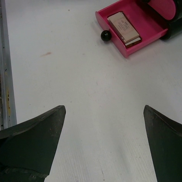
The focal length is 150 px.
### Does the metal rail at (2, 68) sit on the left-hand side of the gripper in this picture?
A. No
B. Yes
B

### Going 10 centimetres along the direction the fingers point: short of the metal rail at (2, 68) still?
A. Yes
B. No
A

